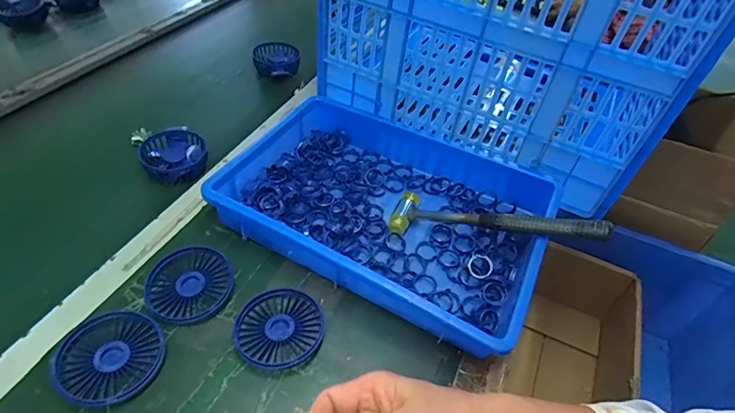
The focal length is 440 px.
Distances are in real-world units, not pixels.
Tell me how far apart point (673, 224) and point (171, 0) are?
4.124ft

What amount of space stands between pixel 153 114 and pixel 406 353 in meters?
0.846

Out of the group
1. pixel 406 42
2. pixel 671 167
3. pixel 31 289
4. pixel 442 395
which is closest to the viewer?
pixel 442 395

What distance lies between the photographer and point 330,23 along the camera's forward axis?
59.7cm

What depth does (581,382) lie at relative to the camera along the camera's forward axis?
2.674ft

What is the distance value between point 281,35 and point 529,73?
77.9cm

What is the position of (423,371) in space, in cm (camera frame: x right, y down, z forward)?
(5.5, 16.3, 43.3)

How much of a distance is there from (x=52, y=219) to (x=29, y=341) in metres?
0.589

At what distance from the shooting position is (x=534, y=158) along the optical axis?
57.5cm

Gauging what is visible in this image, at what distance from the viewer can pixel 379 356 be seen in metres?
0.442

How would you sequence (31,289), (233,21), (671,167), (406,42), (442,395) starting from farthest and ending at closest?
(233,21), (31,289), (671,167), (406,42), (442,395)

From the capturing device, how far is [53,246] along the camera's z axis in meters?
0.922

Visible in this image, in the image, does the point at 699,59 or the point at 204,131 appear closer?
the point at 699,59

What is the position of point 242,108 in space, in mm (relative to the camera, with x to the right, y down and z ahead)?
(-327, -257, 1148)

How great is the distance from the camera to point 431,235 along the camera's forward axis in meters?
0.532

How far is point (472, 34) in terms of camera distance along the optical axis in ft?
1.664

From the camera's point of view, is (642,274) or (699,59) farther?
(642,274)

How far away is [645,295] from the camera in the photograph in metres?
0.849

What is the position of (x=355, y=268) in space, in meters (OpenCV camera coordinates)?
(-0.012, 0.062, 0.435)

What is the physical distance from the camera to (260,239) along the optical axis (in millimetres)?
503

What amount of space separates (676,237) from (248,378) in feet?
2.828

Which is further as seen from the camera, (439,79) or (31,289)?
(31,289)

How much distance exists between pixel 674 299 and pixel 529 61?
614 mm
